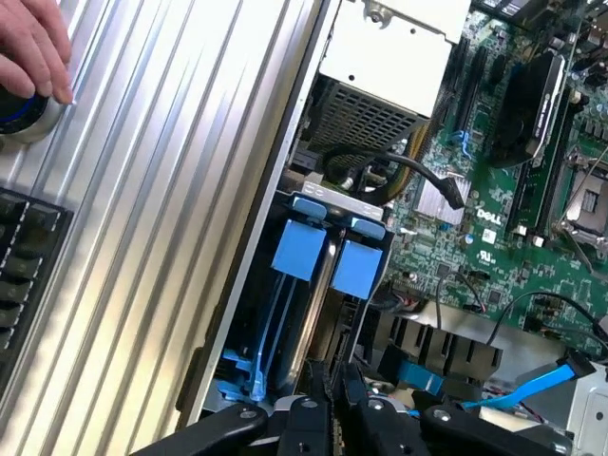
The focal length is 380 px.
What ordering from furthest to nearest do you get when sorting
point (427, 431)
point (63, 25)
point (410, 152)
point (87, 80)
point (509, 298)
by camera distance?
point (509, 298) > point (87, 80) > point (63, 25) > point (410, 152) > point (427, 431)

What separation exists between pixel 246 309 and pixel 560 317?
0.324 meters

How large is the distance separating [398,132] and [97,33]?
290mm

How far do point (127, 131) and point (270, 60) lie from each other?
0.148 metres

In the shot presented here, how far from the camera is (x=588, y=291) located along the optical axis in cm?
37.3

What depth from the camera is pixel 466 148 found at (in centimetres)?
35.7

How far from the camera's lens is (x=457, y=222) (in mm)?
340

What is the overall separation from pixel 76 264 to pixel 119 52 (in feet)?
0.631

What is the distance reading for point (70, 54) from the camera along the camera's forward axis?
1.035ft

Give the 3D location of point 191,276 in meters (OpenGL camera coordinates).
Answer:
(-0.100, -0.040, -0.334)

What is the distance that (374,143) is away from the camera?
246 millimetres

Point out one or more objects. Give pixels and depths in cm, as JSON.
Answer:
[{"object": "green motherboard", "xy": [486, 217], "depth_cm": 35.7}, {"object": "round black knob", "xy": [18, 115], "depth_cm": 29.1}, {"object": "disk", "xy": [358, 266], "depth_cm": 19.3}]

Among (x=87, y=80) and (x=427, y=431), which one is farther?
(x=87, y=80)

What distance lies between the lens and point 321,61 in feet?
0.607

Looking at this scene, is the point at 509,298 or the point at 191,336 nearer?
the point at 191,336

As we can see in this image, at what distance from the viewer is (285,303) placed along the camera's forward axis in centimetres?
21.0

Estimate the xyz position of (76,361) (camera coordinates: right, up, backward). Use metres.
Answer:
(-0.193, -0.110, -0.315)

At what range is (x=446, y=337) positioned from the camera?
26.6cm
